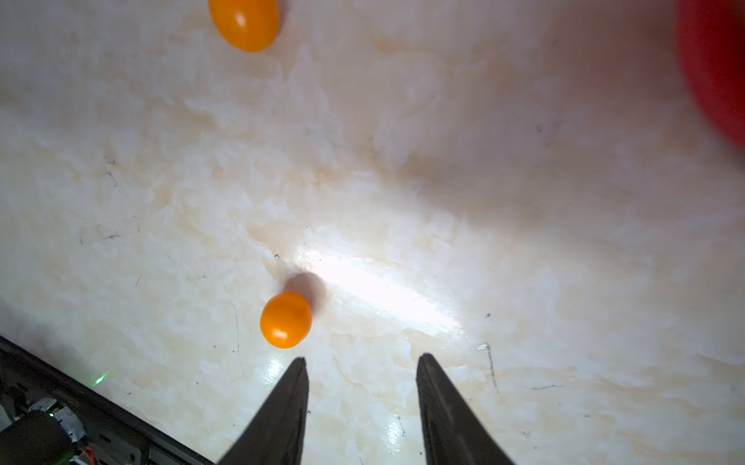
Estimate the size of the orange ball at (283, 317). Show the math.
Actual size ≈ 3.1 cm
Edges: (268, 302), (304, 338)
Apparent size = √((304 - 268)² + (338 - 302)²) = 51 px
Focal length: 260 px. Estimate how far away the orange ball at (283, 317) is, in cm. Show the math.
Distance from the camera = focal length × actual size / apparent size = 260 × 3.1 / 51 = 15.8 cm
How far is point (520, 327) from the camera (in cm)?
15.3
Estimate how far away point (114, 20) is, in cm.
16.3
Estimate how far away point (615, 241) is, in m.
0.131
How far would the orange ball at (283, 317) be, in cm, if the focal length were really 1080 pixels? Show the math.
Distance from the camera = focal length × actual size / apparent size = 1080 × 3.1 / 51 = 65.6 cm
